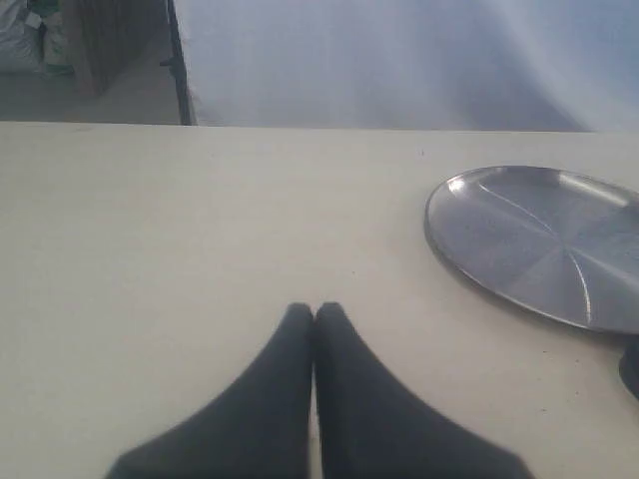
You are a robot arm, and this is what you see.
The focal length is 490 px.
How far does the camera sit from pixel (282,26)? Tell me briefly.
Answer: About 893 mm.
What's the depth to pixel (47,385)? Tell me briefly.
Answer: Roughly 311 mm.
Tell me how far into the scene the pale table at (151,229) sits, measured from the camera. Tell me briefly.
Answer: 460 mm, roughly.
